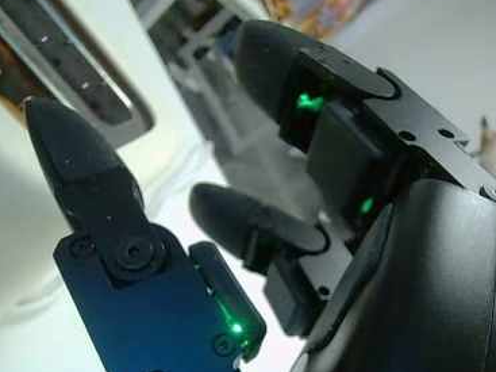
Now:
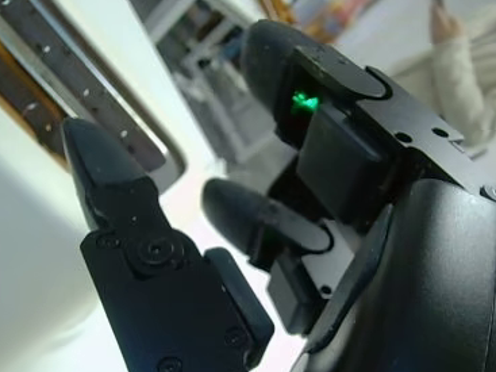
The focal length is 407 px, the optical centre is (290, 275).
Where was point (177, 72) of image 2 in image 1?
[172, 62]
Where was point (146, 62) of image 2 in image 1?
[134, 41]
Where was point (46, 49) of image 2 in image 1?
out of view
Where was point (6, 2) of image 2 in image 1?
out of view
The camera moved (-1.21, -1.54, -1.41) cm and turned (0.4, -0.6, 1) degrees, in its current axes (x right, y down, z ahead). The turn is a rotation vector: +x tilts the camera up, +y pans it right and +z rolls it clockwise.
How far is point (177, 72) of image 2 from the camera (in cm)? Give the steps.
In image 1: (172, 62)
Lens distortion: small
With the camera's turn undone = (172, 62) rotated by (-0.4, 0.6, -1) degrees = (173, 68)
Disparity in x = 173 − 177 = -4 px, too small to triangulate
Depth by eye ≈ 262.8 cm
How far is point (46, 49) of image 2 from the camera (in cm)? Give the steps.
In image 1: out of view, so can't triangulate
Depth by eye ≈ 20.1 cm
